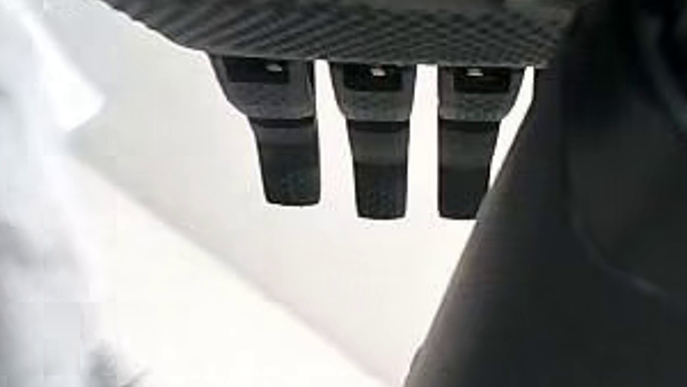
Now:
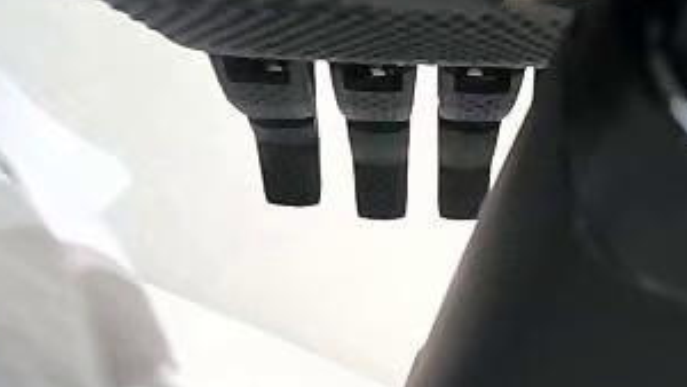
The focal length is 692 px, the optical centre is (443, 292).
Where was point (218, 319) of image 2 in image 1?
[196, 245]
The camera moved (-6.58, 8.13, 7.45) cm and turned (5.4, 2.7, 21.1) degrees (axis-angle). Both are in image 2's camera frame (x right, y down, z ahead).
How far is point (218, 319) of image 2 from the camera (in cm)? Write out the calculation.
In image 1: (196, 245)
Lens distortion: small
With the camera's turn undone = (196, 245) rotated by (-5.4, -2.7, -21.1) degrees = (170, 409)
Shift in y = 409 − 319 = 90 px
Pixels from centre = 409 − 292 = 117 px
Depth = (focal length × move down − pixels from centre × move ahead) ÷ shift = (692 × 8.13 − 117 × 7.45) ÷ 90 = (5625.96 − 871.65) ÷ 90 = 4754.31 ÷ 90 = 52.8 cm
